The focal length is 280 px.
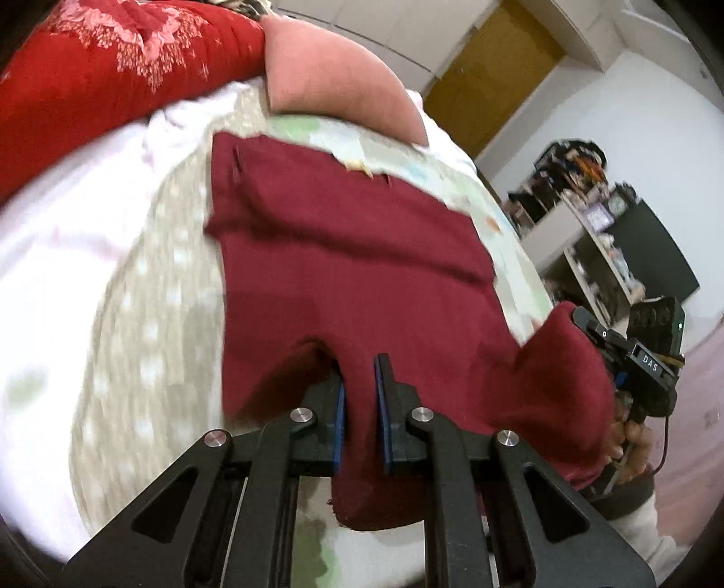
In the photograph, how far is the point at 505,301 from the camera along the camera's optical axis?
414 millimetres

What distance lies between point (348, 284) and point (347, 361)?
15.3 cm

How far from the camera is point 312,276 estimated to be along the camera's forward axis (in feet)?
0.793

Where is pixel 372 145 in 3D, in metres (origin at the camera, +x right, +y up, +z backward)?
(0.027, 0.296, -0.494)

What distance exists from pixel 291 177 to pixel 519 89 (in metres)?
3.394

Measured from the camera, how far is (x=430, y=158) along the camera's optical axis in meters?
0.658

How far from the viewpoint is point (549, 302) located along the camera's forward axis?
537 millimetres

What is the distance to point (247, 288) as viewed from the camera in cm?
20.4

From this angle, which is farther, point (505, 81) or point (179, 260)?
point (505, 81)

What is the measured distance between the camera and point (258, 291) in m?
0.209

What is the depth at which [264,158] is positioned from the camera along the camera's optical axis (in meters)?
0.263

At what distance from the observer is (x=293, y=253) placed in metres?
0.244

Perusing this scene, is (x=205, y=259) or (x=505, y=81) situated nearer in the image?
(x=205, y=259)

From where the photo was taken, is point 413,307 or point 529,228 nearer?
point 413,307

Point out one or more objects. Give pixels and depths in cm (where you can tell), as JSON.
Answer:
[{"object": "wooden door", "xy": [492, 68]}, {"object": "red embroidered quilt", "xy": [91, 68]}, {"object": "quilted bedspread", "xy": [150, 316], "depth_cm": 15.7}, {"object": "pink pillow", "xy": [335, 77], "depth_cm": 40.1}, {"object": "dark red garment", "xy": [343, 253], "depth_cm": 28.0}]

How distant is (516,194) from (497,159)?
0.924 metres

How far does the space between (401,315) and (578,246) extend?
1832 millimetres

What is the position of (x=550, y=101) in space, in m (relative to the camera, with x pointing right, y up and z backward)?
(2.107, 2.129, -1.942)
